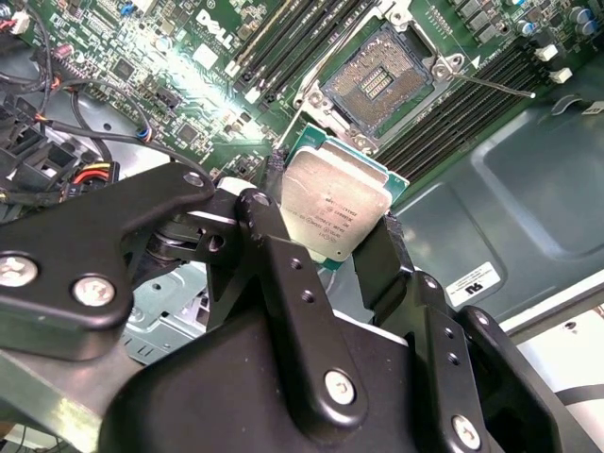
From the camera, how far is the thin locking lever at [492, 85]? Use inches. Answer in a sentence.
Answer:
Measured from the camera, the thin locking lever at [492, 85] is 9.9 inches away.
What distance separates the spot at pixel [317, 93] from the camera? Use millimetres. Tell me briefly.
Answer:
The spot at pixel [317, 93] sits 257 millimetres from the camera.
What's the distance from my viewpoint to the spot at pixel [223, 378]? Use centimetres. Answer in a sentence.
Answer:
From where the picture was taken, the spot at pixel [223, 378] is about 6.2 centimetres away.
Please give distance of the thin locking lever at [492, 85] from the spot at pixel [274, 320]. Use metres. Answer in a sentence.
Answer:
In the real scene, the thin locking lever at [492, 85] and the spot at pixel [274, 320] are separated by 0.249 metres, point to point.
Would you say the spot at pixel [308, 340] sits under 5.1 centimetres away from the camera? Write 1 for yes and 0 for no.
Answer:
0
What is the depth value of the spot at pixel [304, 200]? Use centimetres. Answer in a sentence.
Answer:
The spot at pixel [304, 200] appears at a camera distance of 14.7 centimetres.
